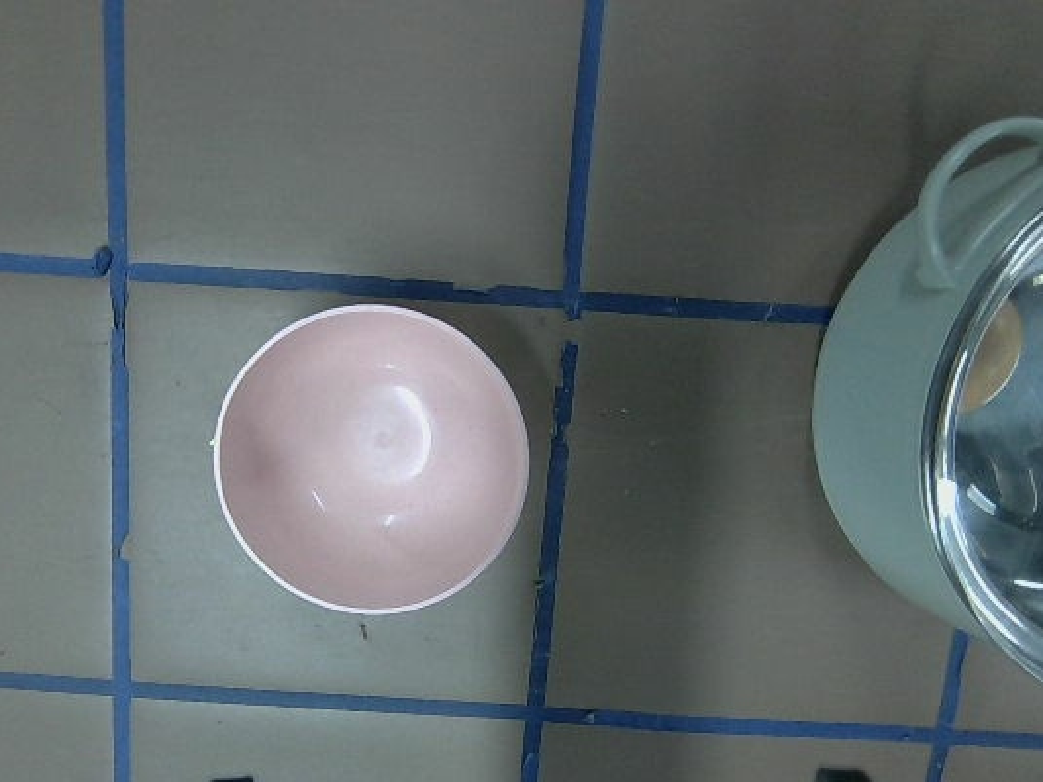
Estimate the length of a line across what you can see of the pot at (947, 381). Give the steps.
Real size: about 20.0 cm
Opposite edges: (945, 155), (945, 620)
Apparent size = 620 - 155 = 465 px
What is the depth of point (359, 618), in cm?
51.6
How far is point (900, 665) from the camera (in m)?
0.521
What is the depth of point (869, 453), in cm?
40.9
